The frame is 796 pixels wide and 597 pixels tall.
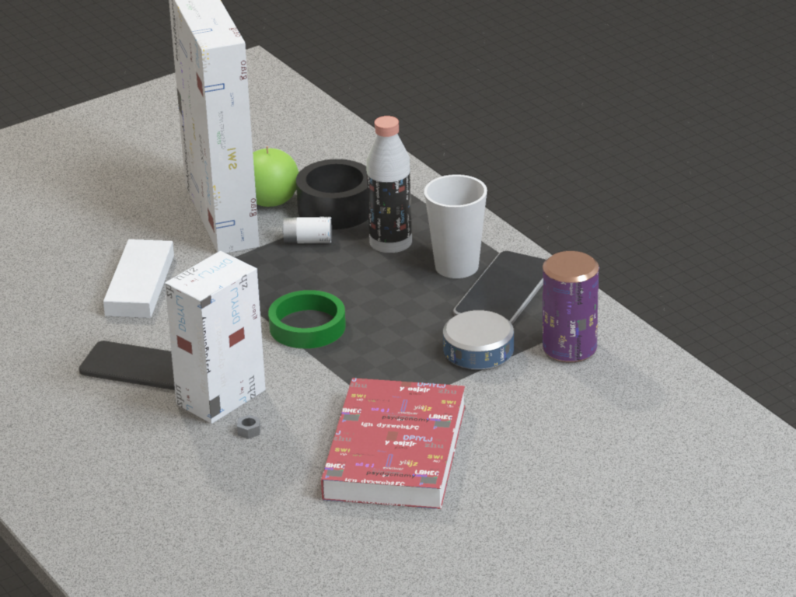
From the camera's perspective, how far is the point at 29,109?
4.89 meters

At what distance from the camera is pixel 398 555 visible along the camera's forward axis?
8.644 feet

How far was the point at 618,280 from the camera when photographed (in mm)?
4302

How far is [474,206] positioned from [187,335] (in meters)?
0.44

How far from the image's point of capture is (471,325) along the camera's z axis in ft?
9.64

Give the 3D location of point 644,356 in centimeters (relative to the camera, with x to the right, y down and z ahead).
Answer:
(29.6, 7.0, 293.6)

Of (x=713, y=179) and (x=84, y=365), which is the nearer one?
(x=84, y=365)

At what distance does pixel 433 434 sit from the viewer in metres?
2.77

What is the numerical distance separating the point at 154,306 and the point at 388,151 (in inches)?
13.87

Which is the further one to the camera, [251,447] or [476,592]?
[251,447]

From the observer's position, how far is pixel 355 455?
2.74m

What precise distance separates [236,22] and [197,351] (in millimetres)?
2474

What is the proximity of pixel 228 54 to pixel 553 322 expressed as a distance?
0.52 meters

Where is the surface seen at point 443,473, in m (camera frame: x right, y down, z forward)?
(0.050, 0.194, 2.706)

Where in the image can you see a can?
[478,340]

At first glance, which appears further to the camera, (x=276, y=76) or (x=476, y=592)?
(x=276, y=76)

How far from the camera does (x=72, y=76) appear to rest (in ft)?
16.41

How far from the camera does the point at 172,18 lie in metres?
3.15
